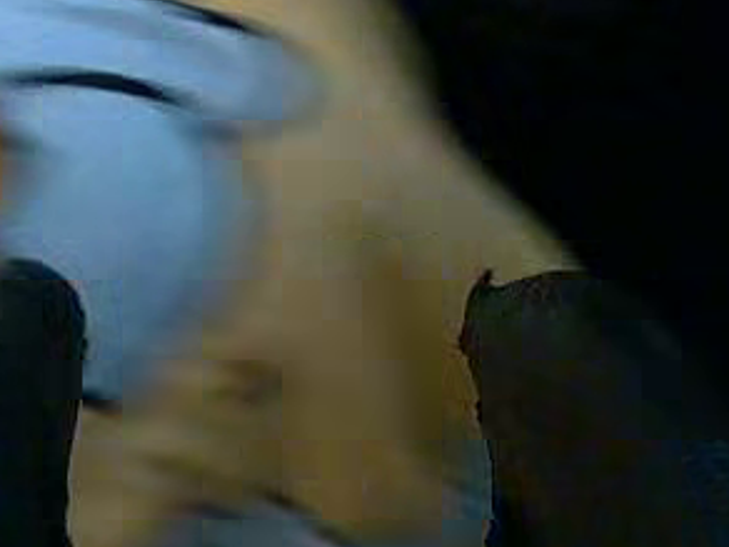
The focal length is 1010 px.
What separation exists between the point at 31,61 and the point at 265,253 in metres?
0.09

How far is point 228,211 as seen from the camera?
0.26 m

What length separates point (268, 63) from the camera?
278 mm

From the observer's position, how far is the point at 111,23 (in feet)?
0.91

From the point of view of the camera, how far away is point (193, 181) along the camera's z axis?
0.26 m

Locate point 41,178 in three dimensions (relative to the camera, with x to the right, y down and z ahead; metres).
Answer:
(-0.084, -0.024, 0.250)

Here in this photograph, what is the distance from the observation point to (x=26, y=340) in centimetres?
8.2

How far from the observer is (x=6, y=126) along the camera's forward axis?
253 mm

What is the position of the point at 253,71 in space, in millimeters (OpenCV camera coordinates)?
(-31, -56, 276)

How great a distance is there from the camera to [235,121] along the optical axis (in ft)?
0.87

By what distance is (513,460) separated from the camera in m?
0.10

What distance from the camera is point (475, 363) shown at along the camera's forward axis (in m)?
0.10

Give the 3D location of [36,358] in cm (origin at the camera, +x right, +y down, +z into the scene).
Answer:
(-2.7, 0.7, 8.1)
